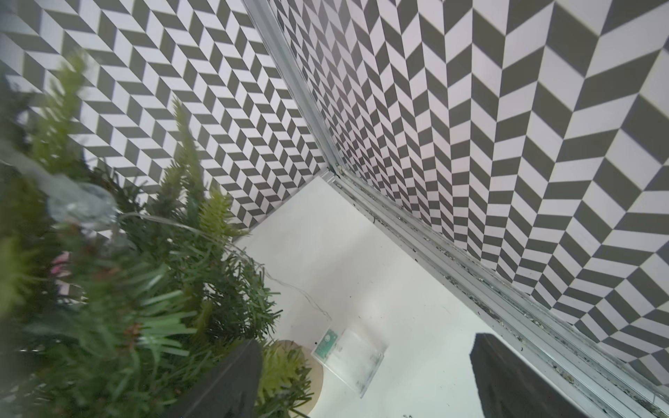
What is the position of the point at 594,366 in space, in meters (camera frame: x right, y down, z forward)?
(0.285, 0.161, 0.261)

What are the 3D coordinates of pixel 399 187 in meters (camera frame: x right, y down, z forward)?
(0.116, -0.045, 0.455)

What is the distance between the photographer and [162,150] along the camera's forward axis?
424mm

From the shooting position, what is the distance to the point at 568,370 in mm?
260

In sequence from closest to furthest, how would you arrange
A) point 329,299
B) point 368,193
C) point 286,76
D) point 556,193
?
1. point 556,193
2. point 329,299
3. point 286,76
4. point 368,193

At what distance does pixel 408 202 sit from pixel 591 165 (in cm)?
29.9

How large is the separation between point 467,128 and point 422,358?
257 mm

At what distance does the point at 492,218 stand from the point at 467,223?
49 millimetres

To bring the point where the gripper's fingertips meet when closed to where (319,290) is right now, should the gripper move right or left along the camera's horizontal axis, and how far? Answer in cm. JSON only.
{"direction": "left", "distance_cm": 3.6}

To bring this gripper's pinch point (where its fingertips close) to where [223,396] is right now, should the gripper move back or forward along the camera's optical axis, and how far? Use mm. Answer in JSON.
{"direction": "back", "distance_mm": 24}

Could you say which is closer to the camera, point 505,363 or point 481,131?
point 505,363

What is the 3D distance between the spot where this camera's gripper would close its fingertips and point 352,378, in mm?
240

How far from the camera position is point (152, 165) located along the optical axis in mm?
426

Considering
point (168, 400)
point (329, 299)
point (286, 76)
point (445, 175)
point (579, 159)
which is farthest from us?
point (286, 76)

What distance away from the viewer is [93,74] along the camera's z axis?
0.333 m

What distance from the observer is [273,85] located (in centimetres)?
47.1

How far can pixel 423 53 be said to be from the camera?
0.227 m

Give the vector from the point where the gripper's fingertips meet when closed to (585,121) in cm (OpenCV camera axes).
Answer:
(16.2, -10.7, 5.9)

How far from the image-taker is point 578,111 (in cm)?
15.5

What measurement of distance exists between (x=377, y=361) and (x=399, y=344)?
35 millimetres

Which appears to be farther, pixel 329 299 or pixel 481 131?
pixel 329 299

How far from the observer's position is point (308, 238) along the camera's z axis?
48.2cm

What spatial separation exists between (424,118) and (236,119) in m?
0.363

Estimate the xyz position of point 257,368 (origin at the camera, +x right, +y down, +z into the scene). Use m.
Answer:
(-0.031, 0.055, 0.088)

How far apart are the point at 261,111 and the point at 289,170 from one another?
5.88 inches

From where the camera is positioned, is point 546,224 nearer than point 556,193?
No

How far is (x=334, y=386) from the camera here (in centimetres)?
29.3
